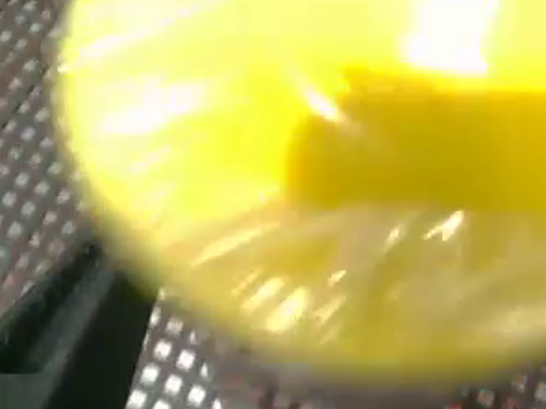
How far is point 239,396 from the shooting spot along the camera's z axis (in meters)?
0.27

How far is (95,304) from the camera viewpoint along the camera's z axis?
0.311ft

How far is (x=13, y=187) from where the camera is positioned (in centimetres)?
31.9

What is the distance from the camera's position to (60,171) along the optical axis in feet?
1.04

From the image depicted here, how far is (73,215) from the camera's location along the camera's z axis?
0.31 metres

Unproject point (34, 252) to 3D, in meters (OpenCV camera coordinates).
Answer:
(-0.109, 0.022, 0.307)

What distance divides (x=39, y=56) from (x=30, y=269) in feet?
0.36

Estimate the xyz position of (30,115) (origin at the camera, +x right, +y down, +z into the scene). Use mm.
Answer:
(-117, -44, 328)

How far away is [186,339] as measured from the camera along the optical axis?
11.01 inches

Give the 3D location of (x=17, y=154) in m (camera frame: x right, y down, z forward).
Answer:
(-0.122, -0.024, 0.324)

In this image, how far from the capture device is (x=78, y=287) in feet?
0.33

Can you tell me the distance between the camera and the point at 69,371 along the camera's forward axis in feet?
0.28

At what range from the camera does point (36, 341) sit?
93mm
